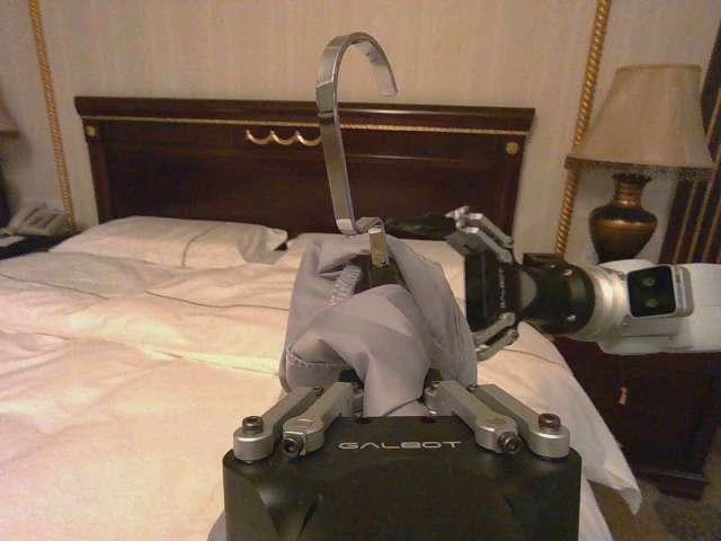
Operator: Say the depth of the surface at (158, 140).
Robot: 1.971 meters
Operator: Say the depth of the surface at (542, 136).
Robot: 1.717 meters
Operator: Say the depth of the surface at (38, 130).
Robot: 2.135 meters
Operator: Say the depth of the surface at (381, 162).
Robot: 1.818 meters
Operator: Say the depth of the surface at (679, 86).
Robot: 1.296 meters
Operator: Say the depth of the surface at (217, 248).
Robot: 1.676 meters
